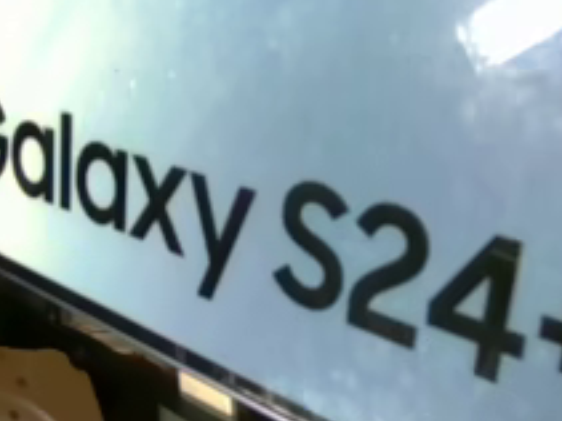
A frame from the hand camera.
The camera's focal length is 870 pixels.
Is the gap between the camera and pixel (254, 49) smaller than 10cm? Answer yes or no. Yes
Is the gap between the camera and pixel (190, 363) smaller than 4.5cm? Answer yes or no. No
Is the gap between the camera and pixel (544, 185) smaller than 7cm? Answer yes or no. Yes
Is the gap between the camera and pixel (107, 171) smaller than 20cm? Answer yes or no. Yes
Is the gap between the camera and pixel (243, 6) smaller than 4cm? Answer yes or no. No
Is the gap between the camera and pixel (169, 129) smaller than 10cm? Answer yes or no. Yes
